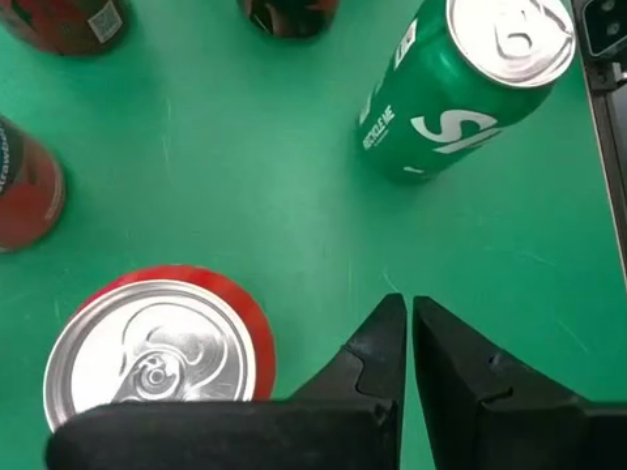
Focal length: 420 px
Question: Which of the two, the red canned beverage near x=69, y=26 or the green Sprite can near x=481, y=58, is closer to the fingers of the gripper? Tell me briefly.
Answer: Looks like the green Sprite can.

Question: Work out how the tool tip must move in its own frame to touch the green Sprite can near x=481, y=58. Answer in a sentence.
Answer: In the end effector's frame, the offset from the fingertips to the green Sprite can near x=481, y=58 is 30 mm right, 65 mm up and 72 mm forward.

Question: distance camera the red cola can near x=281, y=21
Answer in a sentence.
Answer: The camera is 245 mm from the red cola can near x=281, y=21.

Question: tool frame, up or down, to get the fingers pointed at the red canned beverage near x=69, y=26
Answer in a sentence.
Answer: In the gripper's own frame, pointing straight at the red canned beverage near x=69, y=26 requires the gripper to move up.

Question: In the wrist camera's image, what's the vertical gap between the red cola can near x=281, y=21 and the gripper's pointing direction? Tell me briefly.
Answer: Around 91 mm up, I think.

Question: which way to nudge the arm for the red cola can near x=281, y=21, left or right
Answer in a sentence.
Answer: That's left.

